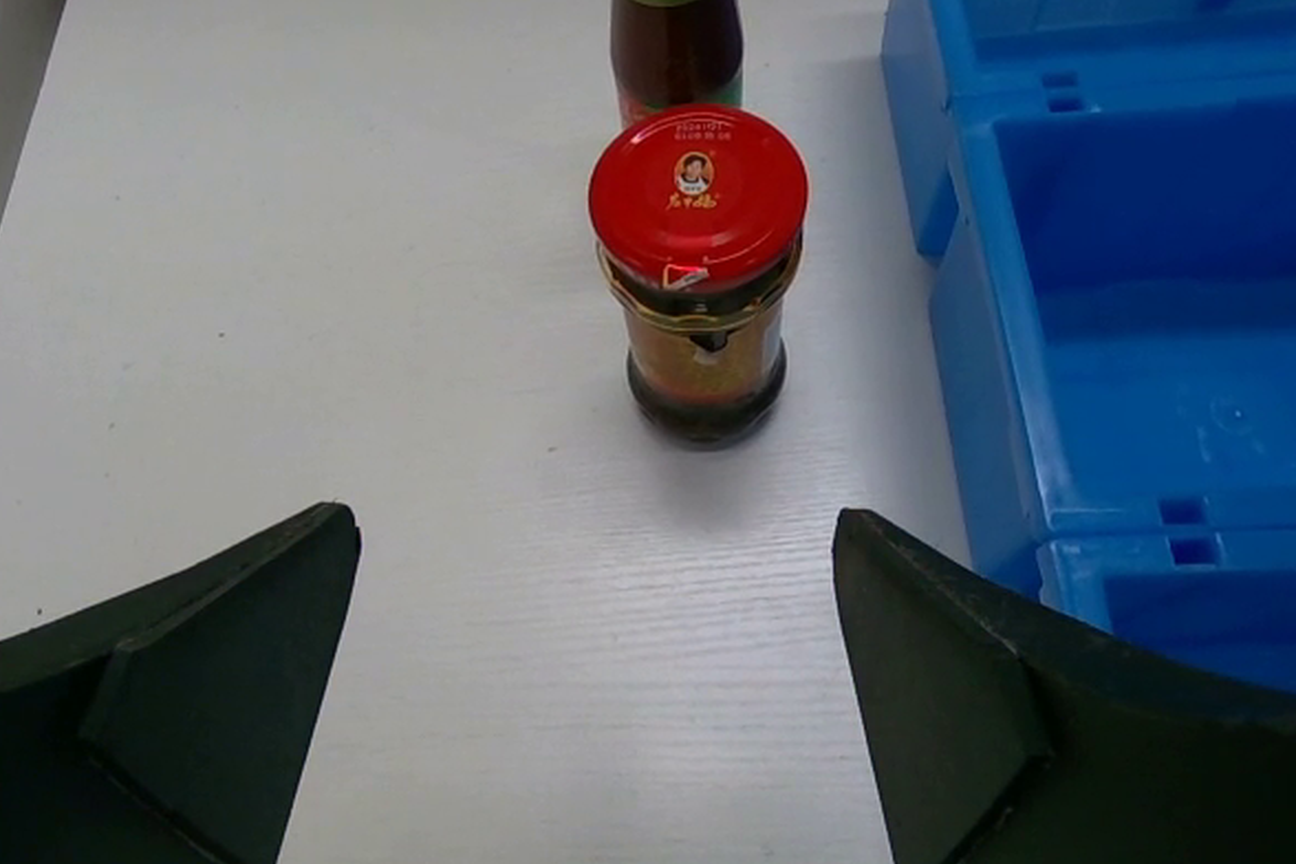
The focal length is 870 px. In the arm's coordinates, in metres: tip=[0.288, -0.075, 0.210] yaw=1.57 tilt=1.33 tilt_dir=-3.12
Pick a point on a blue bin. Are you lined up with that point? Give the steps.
Blue bin: pixel (1122, 333)
Where the gripper would land if it went straight down: (648, 699)
Error right in the picture ~ 0.203 m
Error up in the picture ~ 0.147 m
Picture right, in the arm's axes = (cos(yaw), sin(yaw)) = (cos(1.57), sin(1.57)) = (0.001, 1.000)
Picture up, in the arm's axes = (-sin(yaw), cos(yaw)) = (-1.000, 0.001)
Move = error right * picture right + error up * picture up = 0.203 * (0.001, 1.000) + 0.147 * (-1.000, 0.001) = (-0.147, 0.203) m
Goal = tip + move = (0.288, -0.075) + (-0.147, 0.203) = (0.141, 0.128) m
Length of the move = sqrt((-0.147)**2 + 0.203**2) = 0.251 m
Lined up (within 0.02 m)? 0.251 >= 0.02, so no
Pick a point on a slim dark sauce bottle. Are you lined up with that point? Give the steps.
Slim dark sauce bottle: pixel (675, 3)
Where the gripper would land if it went straight down: (648, 699)
Error right in the picture ~ 0.017 m
Error up in the picture ~ 0.213 m
Picture right, in the arm's axes = (cos(yaw), sin(yaw)) = (cos(1.57), sin(1.57)) = (0.001, 1.000)
Picture up, in the arm's axes = (-sin(yaw), cos(yaw)) = (-1.000, 0.001)
Move = error right * picture right + error up * picture up = 0.017 * (0.001, 1.000) + 0.213 * (-1.000, 0.001) = (-0.213, 0.017) m
Goal = tip + move = (0.288, -0.075) + (-0.213, 0.017) = (0.075, -0.058) m
Length of the move = sqrt((-0.213)**2 + 0.017**2) = 0.214 m
Lined up (within 0.02 m)? 0.214 >= 0.02, so no
